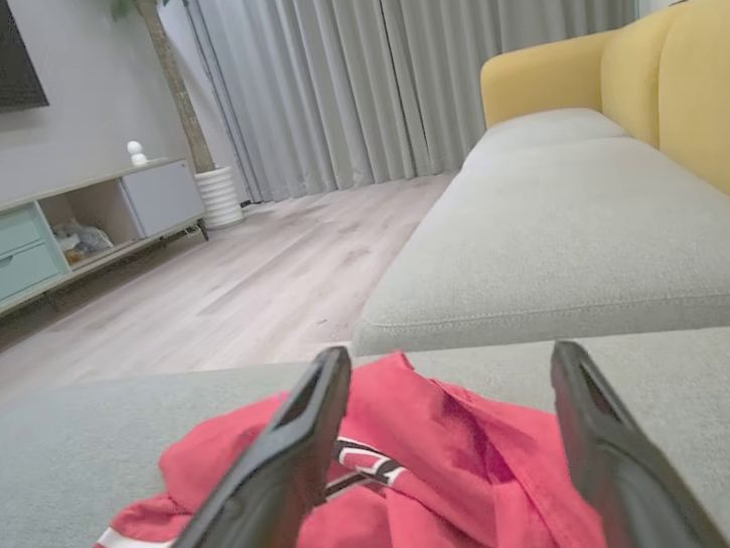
Q1. Let me check the distance from the garment at pixel (x=452, y=492) to the point at (x=704, y=336). Give it in feet. A rough figure will do.
A1. roughly 1 foot

Q2. Please compute the straight-line distance between the point at (x=374, y=64) and the point at (x=403, y=228). Give it in feet. A rough figure will do.
A2. Roughly 6 feet in a straight line.

Q3. How far off is the point at (x=403, y=228) from whoever took this picture, in feet? A rough figure will do.
A3. 8 feet from the camera.

Q4. is the garment at pixel (x=452, y=492) more distant from the lens than the point at (x=413, y=142)
Return a boolean.
A4. False

Q5. Tell me how much more distant the point at (x=374, y=64) is than the point at (x=1, y=225). Give it in feet. A rough figure will do.
A5. 5 feet more distance.

Q6. Judging from the image, how far is the point at (x=374, y=423) from the point at (x=237, y=36), in feet? A rough figure will do.
A6. That's roughly 14 feet.

Q7. Compute the depth of the point at (x=704, y=336) in camera coordinates. Give it in feet. A rough figure will do.
A7. 1 foot from the camera.

